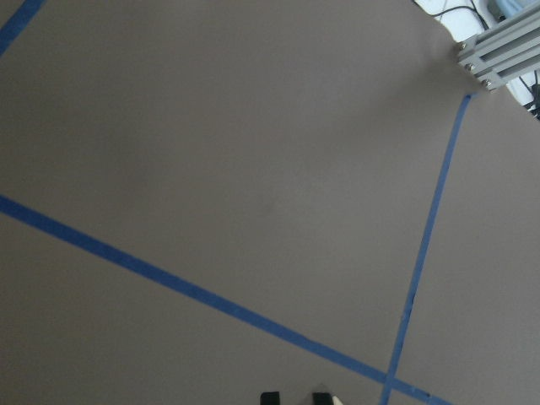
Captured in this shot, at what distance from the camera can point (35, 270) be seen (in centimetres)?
25.2

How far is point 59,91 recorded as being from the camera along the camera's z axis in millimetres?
274

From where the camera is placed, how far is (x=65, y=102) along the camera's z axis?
275mm

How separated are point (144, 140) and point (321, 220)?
0.539 feet

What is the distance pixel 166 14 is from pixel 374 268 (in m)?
0.287

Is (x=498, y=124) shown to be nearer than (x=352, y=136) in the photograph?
No

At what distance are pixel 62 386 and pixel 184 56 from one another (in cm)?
25.5

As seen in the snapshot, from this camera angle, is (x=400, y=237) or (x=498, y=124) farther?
(x=498, y=124)

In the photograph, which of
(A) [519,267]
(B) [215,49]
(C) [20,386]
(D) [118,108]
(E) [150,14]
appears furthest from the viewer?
(A) [519,267]

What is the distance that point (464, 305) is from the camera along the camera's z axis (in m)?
0.418

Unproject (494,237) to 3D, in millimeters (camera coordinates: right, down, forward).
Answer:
(262, 38, 459)

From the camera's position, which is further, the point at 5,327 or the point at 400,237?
the point at 400,237

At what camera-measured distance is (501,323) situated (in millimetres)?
440

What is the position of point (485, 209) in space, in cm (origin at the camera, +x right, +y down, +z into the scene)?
(25.2, 0.6, 46.0)

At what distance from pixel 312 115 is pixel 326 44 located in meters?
0.079

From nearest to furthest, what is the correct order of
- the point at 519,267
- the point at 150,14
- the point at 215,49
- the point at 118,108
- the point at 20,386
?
the point at 20,386 < the point at 118,108 < the point at 150,14 < the point at 215,49 < the point at 519,267

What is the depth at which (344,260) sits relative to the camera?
35.8 centimetres

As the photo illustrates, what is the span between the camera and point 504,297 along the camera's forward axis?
1.475 ft

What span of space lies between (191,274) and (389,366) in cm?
20.4

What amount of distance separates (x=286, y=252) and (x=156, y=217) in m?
0.111

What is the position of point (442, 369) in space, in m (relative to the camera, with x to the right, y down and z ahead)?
(0.170, 0.163, 0.387)

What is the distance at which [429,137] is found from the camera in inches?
17.11

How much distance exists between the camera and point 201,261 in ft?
0.986
